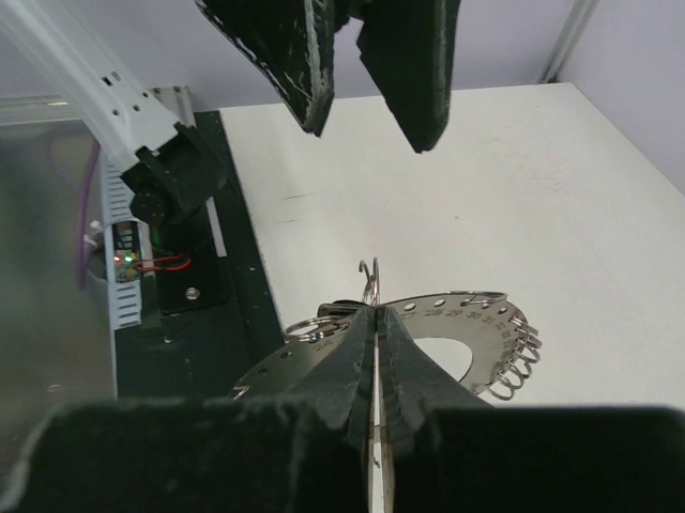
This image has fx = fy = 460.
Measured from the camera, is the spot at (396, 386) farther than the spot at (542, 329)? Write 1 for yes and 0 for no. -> 0
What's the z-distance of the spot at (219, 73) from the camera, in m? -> 0.747
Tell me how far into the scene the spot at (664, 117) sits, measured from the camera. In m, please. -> 0.745
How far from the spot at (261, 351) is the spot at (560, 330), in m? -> 0.353
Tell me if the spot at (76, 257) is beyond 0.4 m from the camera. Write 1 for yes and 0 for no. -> 1
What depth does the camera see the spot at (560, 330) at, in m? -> 0.542
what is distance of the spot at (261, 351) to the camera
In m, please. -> 0.491
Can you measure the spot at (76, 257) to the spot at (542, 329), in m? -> 0.545
